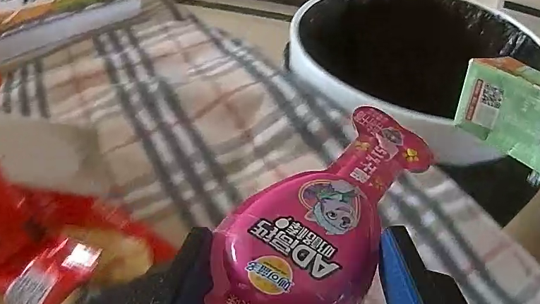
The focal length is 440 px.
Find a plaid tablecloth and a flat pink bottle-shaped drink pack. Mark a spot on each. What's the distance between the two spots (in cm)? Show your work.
Plaid tablecloth: pixel (189, 100), depth ≈ 25.2 cm
Flat pink bottle-shaped drink pack: pixel (309, 235), depth ≈ 11.1 cm
Gap across the image ≈ 7.9 cm
Depth gap = 25.2 - 11.1 = 14.1 cm
Total distance = √(gap across the image² + depth gap²) = √(7.9² + 14.1²) = 16.2 cm
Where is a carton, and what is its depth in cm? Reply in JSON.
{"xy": [521, 114], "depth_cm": 15.2}
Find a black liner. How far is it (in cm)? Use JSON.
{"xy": [415, 58], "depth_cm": 39.3}
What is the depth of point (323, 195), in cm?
12.2
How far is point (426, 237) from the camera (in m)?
0.189
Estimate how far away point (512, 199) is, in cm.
23.3
